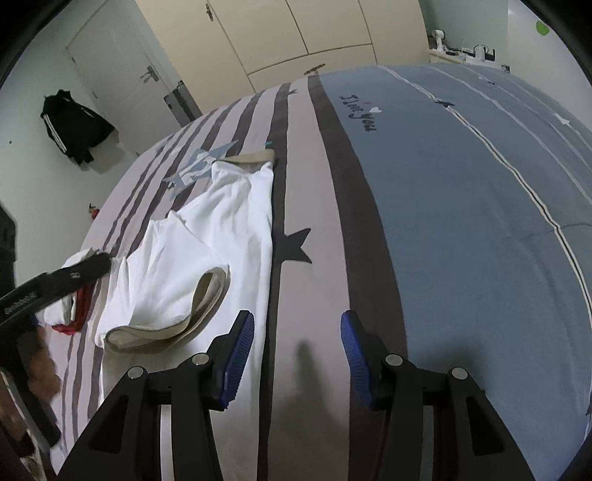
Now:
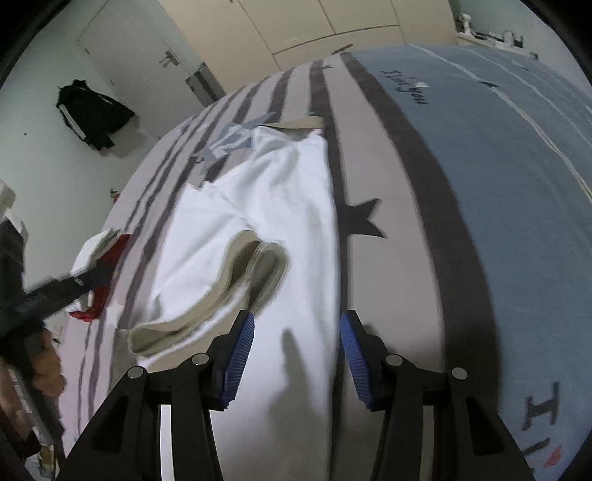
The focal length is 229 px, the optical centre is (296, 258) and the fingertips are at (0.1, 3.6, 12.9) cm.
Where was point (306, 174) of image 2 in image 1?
[253, 206]
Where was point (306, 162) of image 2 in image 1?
[255, 194]
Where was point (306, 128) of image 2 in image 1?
[259, 161]
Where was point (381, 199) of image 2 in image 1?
[313, 228]
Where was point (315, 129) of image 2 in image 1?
[267, 162]
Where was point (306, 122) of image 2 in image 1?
[260, 156]
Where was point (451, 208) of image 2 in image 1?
[376, 235]
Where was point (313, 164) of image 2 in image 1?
[260, 197]
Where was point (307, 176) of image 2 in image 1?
[254, 208]
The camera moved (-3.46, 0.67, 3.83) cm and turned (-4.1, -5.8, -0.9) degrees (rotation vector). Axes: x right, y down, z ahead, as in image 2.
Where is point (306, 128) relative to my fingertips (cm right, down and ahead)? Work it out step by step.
In image 1: (259, 161)
Lens distortion: too large to triangulate
Depth ~ 26.9 cm
Right of the camera ~ 1.3 cm
Down from the camera ~ -17.2 cm
From the fingertips = (right, down, depth) - fingertips = (1.3, -17.2, 26.9) - (0.1, 3.6, 12.9) = (1.2, -20.8, 14.0) cm
Would closing now pinch that exact spot? no
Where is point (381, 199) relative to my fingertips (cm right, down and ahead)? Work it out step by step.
In image 1: (313, 228)
Lens distortion: too large to triangulate
Depth ~ 19.1 cm
Right of the camera ~ 7.6 cm
Down from the camera ~ -5.3 cm
From the fingertips = (right, down, depth) - fingertips = (7.6, -5.3, 19.1) - (0.1, 3.6, 12.9) = (7.5, -8.9, 6.2) cm
Would closing now pinch that exact spot? no
